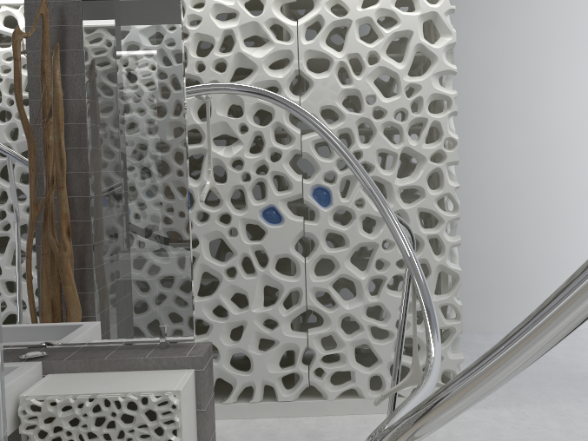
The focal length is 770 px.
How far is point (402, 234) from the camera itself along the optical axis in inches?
141

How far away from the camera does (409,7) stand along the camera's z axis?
5928mm

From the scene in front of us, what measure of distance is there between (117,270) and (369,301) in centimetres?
250

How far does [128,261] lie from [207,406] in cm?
56

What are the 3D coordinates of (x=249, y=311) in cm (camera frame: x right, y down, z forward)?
(-28, 58, 496)

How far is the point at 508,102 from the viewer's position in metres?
7.01

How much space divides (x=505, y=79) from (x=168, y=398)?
5.54 m

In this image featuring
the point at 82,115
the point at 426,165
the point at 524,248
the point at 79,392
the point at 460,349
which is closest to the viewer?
the point at 79,392

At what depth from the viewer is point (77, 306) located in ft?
8.88

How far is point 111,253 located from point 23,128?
0.51m

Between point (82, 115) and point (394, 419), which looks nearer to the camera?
point (394, 419)

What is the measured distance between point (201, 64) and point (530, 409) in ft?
10.3

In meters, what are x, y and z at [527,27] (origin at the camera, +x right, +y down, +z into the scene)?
(2.16, -1.79, 6.95)

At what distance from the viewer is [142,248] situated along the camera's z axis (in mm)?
2681

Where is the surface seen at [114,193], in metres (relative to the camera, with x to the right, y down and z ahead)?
(-0.61, -0.09, 2.67)

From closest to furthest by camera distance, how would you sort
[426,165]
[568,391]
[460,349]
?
[426,165], [568,391], [460,349]

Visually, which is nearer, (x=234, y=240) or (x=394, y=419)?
(x=394, y=419)

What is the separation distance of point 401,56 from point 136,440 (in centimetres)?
341

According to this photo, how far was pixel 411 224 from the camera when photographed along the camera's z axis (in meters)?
4.87

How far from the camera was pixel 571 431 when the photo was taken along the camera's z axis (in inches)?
176

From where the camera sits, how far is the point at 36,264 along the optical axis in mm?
2704

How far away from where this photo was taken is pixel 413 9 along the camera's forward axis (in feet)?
19.3

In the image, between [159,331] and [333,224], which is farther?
[333,224]
